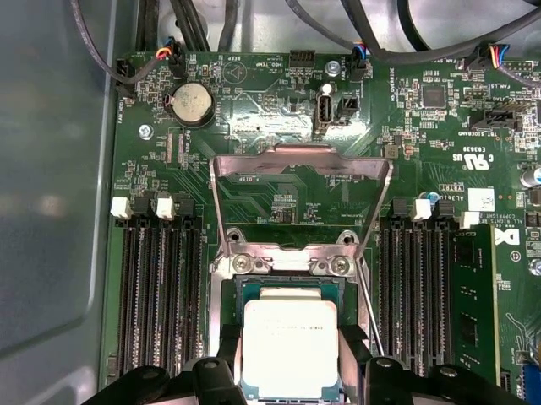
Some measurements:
### Say the depth of the cpu cover at (299,159).
~108 mm

### Quick one: depth of the green printed motherboard at (271,102)?
~170 mm

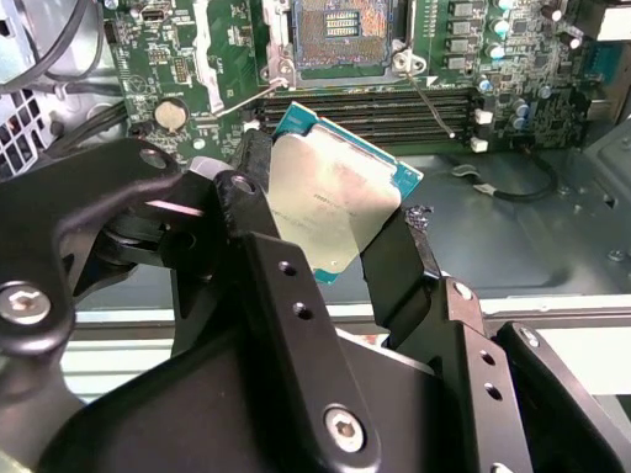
### Say the depth of the cpu at (335,201).
~145 mm

### Quick one: depth of the point at (247,208)?
~105 mm

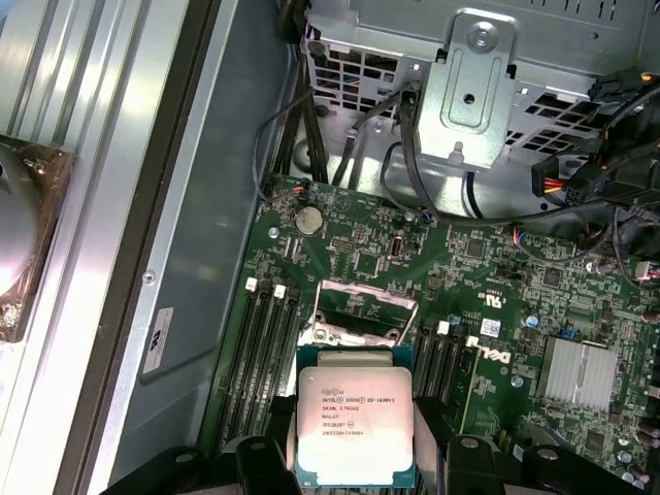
### Say the depth of the point at (612,256).
~289 mm

### Quick one: depth of the point at (400,40)?
~228 mm

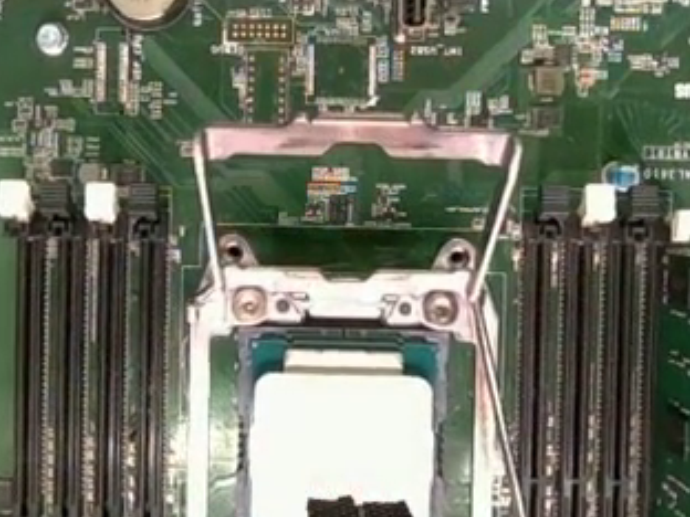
### Say the depth of the cpu cover at (361,133).
~212 mm

### Quick one: depth of the point at (500,29)?
~215 mm

